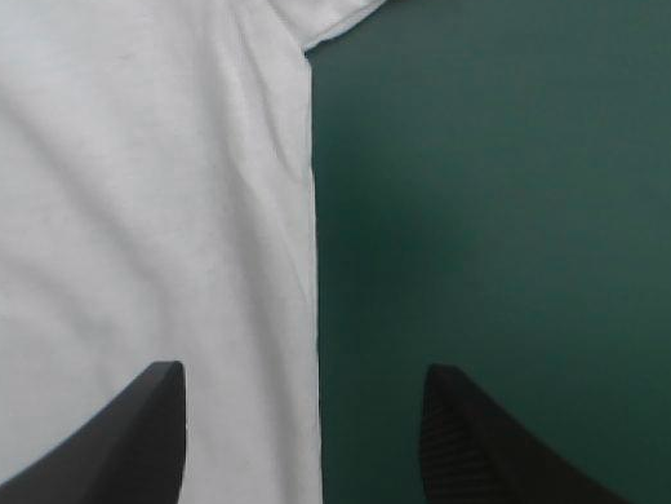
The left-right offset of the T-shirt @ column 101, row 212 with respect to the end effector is 0.062 meters to the left.
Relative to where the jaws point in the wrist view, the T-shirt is 0.012 meters up.
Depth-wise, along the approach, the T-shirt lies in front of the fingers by 0.085 meters.
